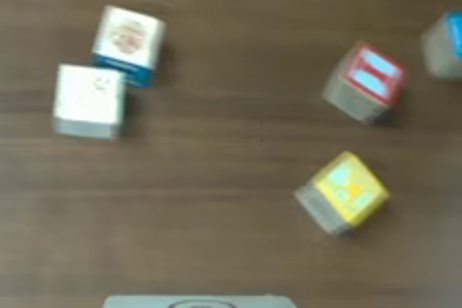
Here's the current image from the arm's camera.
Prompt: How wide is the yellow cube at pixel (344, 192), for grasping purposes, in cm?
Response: Just about 4.0 cm.

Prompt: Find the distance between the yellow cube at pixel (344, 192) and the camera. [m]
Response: It's 0.352 m away.

